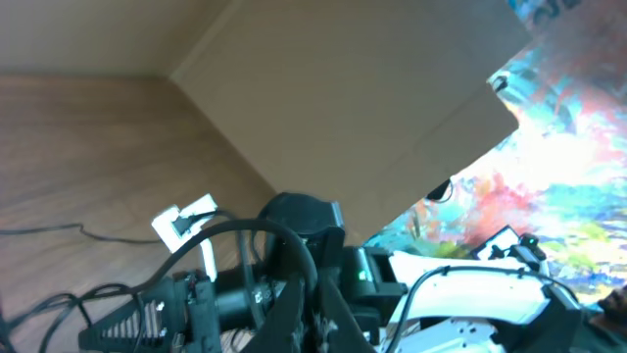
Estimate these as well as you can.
- farther of point (x=208, y=126) and point (x=577, y=109): point (x=577, y=109)
- direct distance point (x=208, y=126)–point (x=95, y=104): 323 millimeters
- Euclidean distance point (x=151, y=19) to point (x=437, y=180): 826 millimeters
- camera-nearest of point (x=151, y=19) and point (x=136, y=221): point (x=136, y=221)
- foreground pick, point (x=578, y=152) vs point (x=95, y=104): point (x=95, y=104)
- point (x=437, y=180) distance from viewpoint: 902 millimeters
